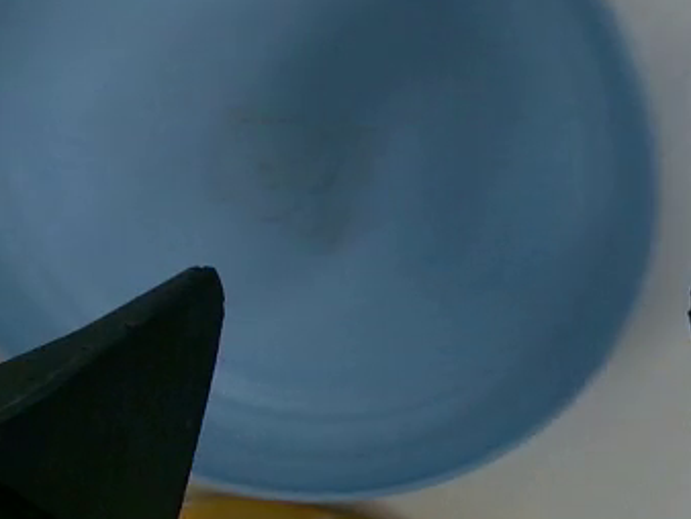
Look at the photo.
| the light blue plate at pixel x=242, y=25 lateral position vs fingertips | Left: 0.056 m |
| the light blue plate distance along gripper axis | 0.086 m |
